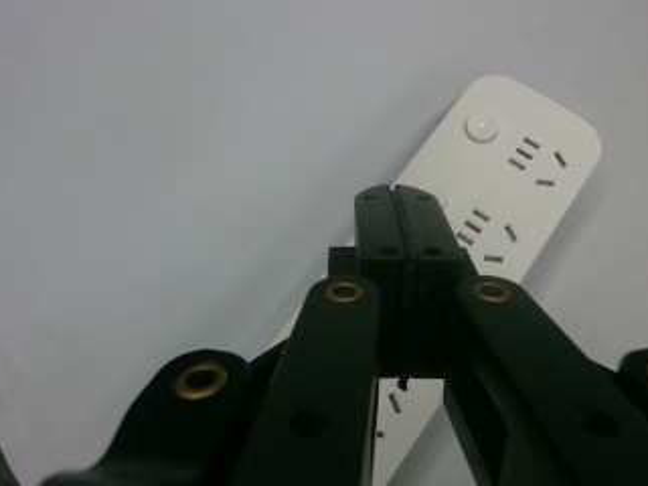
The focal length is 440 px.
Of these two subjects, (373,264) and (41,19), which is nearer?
(373,264)

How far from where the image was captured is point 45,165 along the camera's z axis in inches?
10.15

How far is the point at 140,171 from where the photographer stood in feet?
0.815

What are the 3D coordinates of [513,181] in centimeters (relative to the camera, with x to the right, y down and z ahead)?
(8.3, -2.7, 18.6)

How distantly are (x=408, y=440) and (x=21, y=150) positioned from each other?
0.258 metres

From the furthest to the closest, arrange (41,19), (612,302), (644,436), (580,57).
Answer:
(41,19), (580,57), (612,302), (644,436)

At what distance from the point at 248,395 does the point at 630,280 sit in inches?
8.10

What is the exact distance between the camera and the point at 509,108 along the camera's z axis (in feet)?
0.643

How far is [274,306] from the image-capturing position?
216 mm

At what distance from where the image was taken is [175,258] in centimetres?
23.1

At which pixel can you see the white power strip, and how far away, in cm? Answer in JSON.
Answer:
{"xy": [501, 191], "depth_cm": 18.5}

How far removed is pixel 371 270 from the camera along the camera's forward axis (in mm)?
87

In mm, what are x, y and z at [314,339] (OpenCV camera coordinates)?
(-1, 14, 67)

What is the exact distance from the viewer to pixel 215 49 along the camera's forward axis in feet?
0.873

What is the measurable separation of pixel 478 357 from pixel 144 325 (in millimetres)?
192

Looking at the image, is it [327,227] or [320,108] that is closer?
[327,227]

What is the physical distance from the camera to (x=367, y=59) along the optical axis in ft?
0.821

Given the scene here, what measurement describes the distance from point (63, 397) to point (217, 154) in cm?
14.0
